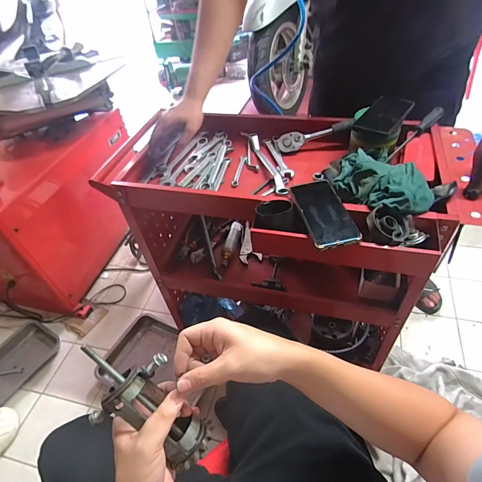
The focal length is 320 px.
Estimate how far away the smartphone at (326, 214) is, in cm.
56.2
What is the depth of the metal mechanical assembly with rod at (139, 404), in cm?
33.0
